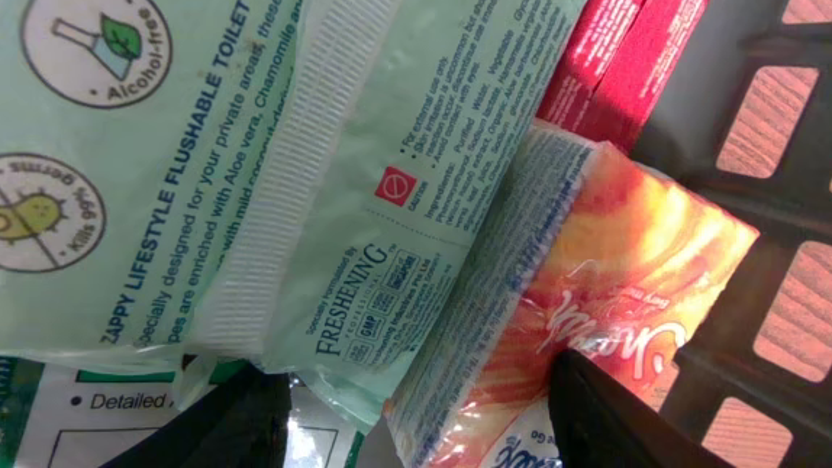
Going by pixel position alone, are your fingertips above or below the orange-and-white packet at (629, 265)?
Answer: below
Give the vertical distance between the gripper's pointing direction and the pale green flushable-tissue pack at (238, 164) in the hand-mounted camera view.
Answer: up: 2.1 in
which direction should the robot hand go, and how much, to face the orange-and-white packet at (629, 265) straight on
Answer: right: 1.6 in, up: 1.0 in
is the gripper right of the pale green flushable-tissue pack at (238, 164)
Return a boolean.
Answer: true
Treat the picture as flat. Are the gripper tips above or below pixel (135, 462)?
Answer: above
